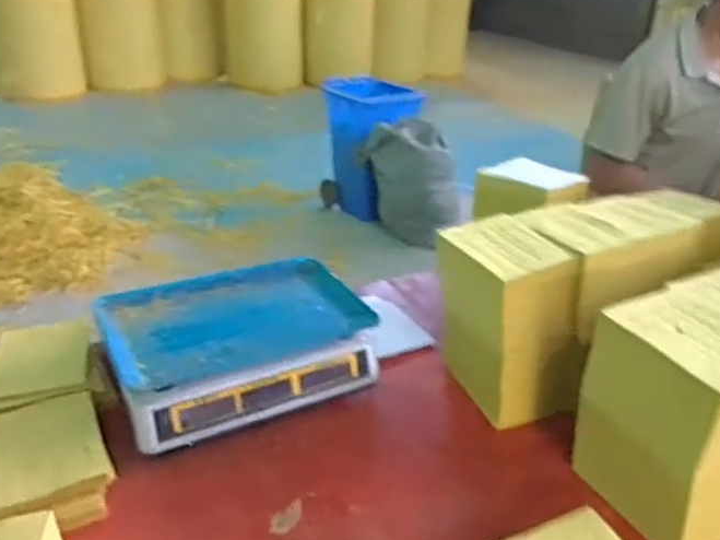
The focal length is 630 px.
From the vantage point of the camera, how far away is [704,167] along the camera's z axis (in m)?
1.386

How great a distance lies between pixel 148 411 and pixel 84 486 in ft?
0.321

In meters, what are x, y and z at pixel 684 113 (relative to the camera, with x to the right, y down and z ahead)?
(0.700, -0.338, 1.314)

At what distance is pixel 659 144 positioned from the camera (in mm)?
1355

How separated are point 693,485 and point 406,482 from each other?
0.309 metres

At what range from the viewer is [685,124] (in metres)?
1.346

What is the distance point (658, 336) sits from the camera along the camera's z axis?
23.82 inches

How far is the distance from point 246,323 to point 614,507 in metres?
0.508

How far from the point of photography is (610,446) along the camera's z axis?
673mm

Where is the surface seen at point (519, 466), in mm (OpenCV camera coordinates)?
(193, 237, 754)

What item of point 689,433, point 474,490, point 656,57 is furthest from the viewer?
point 656,57

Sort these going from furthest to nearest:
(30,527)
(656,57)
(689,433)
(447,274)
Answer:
(656,57) > (447,274) > (689,433) > (30,527)

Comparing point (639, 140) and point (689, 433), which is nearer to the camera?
point (689, 433)

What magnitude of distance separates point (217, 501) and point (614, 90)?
3.916 feet

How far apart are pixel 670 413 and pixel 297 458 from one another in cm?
42.6

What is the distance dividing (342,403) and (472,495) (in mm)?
238

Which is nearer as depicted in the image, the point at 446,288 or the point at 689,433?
the point at 689,433

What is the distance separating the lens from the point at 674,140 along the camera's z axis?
135.1 cm

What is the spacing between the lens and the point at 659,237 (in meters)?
0.797

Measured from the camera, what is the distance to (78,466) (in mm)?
712

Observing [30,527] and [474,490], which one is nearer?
[30,527]

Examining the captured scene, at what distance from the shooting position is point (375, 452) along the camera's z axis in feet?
2.593

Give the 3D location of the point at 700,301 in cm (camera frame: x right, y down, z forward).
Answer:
(37.6, 3.5, 67.1)
